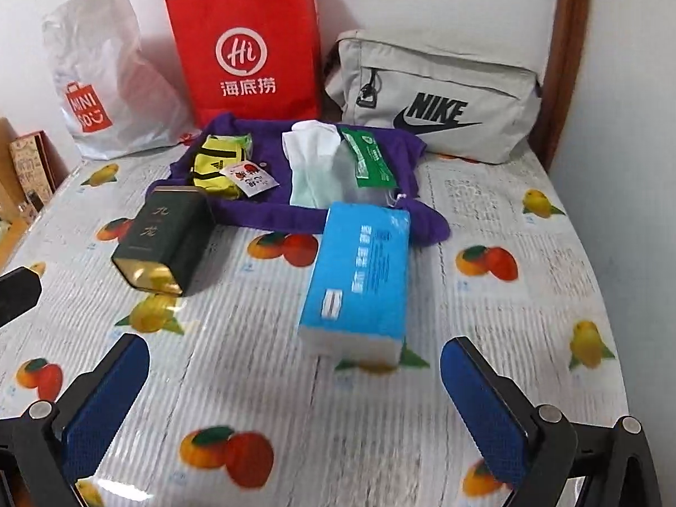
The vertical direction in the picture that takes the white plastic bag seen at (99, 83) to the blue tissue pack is down.
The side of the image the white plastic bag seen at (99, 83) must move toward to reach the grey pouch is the right.
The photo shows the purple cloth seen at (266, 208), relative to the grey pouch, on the left.
